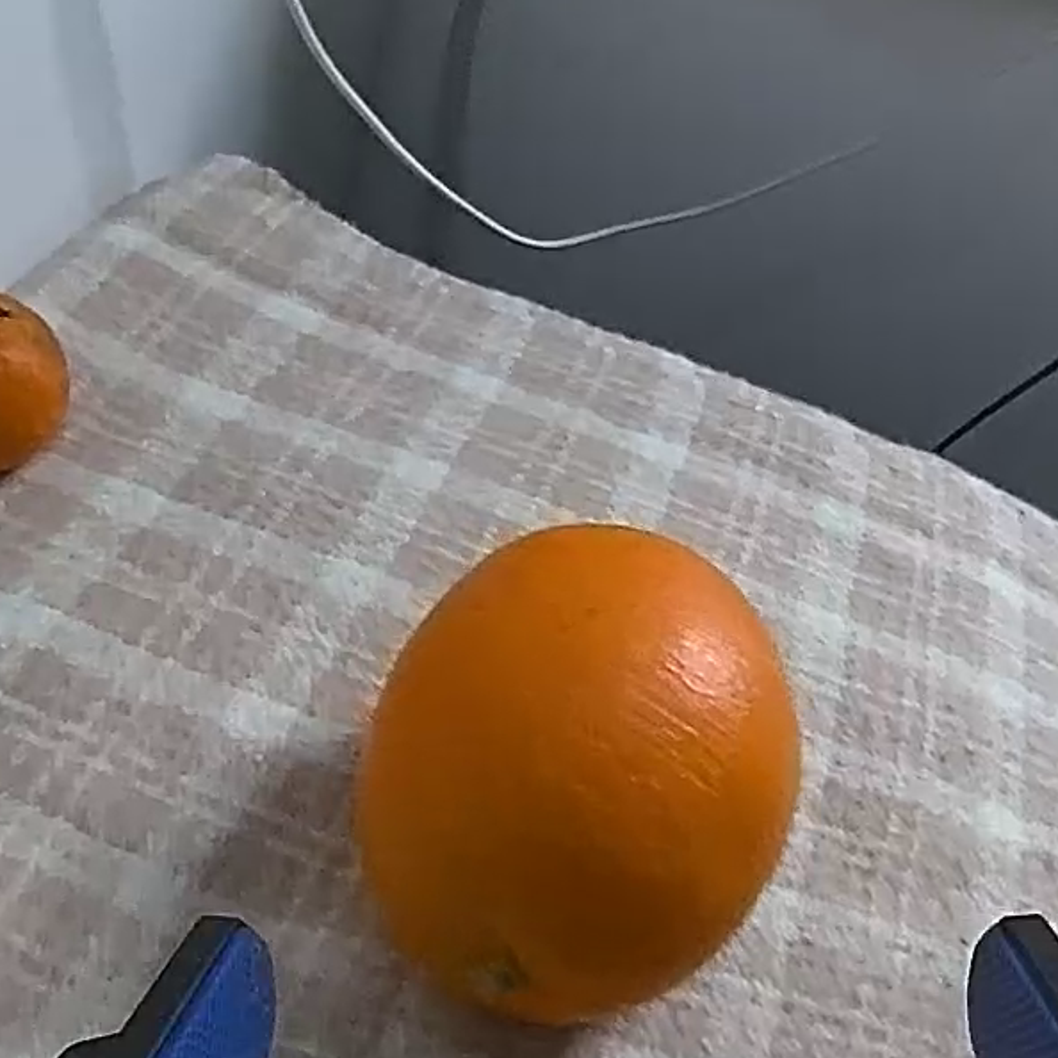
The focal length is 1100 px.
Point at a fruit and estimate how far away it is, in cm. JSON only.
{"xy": [577, 770], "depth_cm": 13.4}
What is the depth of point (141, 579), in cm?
19.3
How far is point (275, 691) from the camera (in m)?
0.188
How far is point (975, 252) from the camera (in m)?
0.400
